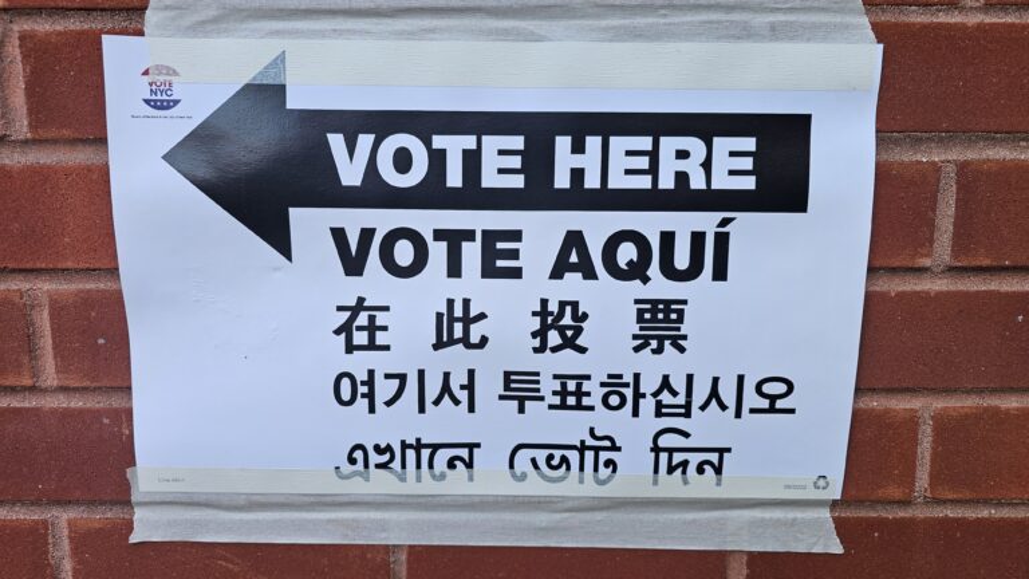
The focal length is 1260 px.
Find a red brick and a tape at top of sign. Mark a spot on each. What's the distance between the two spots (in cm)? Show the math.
Red brick: pixel (64, 82), depth ≈ 70.4 cm
Tape at top of sign: pixel (523, 63), depth ≈ 69.4 cm
Difference in the image plane ≈ 25.7 cm
Depth difference = 70.4 - 69.4 = 1.0 cm
Distance = √(difference in the image plane² + depth difference²) = √(25.7² + 1.0²) = 25.7 cm
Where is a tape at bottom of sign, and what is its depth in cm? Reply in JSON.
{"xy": [488, 523], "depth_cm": 75.2}
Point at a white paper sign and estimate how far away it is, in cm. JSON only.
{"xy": [491, 272], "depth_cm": 71.4}
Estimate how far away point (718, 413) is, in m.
0.730
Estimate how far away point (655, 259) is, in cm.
71.1
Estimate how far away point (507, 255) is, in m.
0.712
